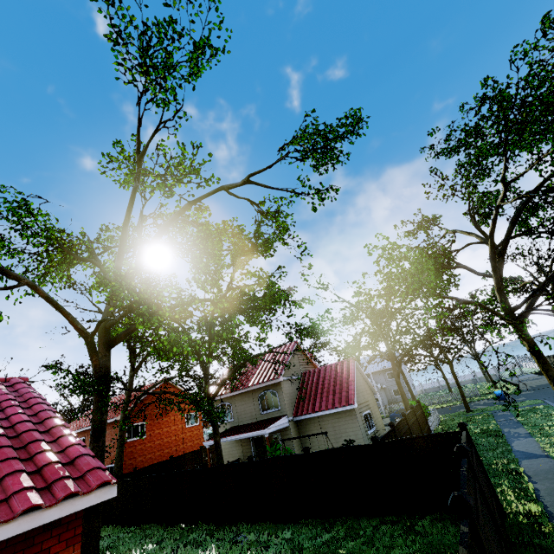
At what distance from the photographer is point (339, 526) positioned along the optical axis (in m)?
9.71

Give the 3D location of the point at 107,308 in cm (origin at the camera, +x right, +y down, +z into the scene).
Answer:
(-1024, 191, 1677)

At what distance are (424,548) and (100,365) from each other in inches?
621

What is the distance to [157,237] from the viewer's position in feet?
61.5

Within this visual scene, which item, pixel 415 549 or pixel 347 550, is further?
pixel 347 550

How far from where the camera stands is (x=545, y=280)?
10805mm

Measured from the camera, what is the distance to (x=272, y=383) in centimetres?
2242

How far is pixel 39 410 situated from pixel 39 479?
9.30ft

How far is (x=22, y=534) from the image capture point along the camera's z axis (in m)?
4.67

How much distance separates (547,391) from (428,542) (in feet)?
102

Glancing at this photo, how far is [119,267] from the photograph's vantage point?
57.0 ft

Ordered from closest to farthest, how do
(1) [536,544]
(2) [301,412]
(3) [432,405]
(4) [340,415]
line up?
(1) [536,544], (4) [340,415], (2) [301,412], (3) [432,405]

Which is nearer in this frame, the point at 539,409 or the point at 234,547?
the point at 234,547

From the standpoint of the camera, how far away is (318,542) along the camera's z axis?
8.91 m

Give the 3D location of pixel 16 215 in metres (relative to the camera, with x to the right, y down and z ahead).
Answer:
(-14.50, -3.40, 15.45)

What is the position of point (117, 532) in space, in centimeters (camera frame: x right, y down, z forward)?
(-898, 1439, 1558)

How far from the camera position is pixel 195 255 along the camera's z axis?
18.4 meters

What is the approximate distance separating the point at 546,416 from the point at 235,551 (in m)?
21.4

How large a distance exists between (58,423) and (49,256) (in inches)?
668

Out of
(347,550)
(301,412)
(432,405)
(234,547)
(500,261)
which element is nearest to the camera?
(347,550)

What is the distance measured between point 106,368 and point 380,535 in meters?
14.8

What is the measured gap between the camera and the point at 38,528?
4840 millimetres

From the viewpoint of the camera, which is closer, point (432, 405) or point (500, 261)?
point (500, 261)
